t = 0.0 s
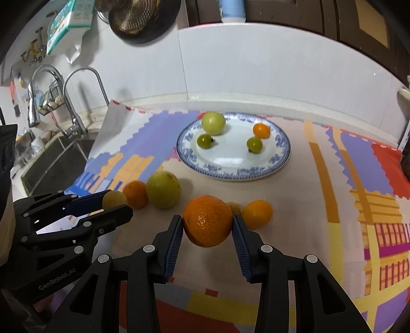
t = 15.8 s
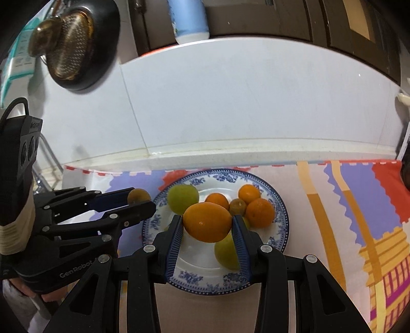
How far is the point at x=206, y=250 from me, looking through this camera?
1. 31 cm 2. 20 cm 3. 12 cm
2
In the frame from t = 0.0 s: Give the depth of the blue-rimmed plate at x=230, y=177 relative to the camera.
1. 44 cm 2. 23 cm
2
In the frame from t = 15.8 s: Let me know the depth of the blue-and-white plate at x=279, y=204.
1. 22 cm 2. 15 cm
1
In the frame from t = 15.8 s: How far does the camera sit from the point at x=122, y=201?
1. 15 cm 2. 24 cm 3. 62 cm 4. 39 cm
1
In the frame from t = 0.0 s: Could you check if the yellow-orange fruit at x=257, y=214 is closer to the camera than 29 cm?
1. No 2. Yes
2
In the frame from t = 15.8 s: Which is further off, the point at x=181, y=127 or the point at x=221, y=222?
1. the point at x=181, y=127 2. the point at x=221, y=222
1
